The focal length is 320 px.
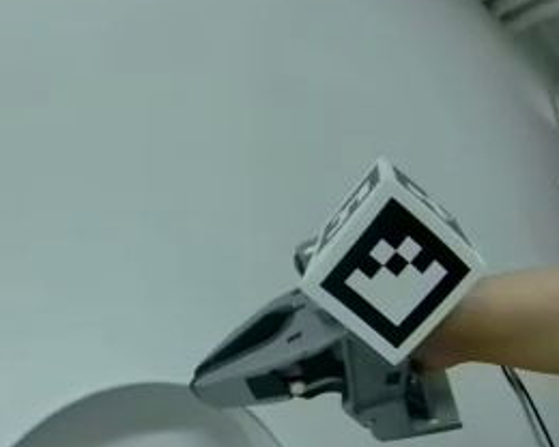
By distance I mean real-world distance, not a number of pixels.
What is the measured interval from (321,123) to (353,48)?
26.5cm

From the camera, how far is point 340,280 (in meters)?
0.155

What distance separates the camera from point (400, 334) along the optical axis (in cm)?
15.5

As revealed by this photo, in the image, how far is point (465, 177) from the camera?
91.1 centimetres

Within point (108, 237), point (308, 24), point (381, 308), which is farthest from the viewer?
point (308, 24)

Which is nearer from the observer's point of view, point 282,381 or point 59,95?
point 282,381

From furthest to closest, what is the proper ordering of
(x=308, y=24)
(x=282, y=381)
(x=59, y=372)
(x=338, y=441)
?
(x=308, y=24) → (x=338, y=441) → (x=59, y=372) → (x=282, y=381)

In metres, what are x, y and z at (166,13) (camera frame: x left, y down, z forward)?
(0.170, -0.376, 0.529)

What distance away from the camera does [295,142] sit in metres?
0.597

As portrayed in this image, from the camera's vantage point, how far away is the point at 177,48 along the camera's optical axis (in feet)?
1.708

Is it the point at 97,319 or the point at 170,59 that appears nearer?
the point at 97,319

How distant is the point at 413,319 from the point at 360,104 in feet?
2.119

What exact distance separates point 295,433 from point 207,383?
1.153ft

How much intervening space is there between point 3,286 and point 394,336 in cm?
41.6

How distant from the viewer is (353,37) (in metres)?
0.777

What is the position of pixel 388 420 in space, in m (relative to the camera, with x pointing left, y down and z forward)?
(-0.075, 0.118, 0.184)

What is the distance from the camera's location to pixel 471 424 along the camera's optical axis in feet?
2.443

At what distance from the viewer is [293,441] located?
1.485 feet

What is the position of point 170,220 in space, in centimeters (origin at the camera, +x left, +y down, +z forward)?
(14.8, -0.8, 44.2)

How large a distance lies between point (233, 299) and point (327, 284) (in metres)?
0.330

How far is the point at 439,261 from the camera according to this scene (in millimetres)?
153
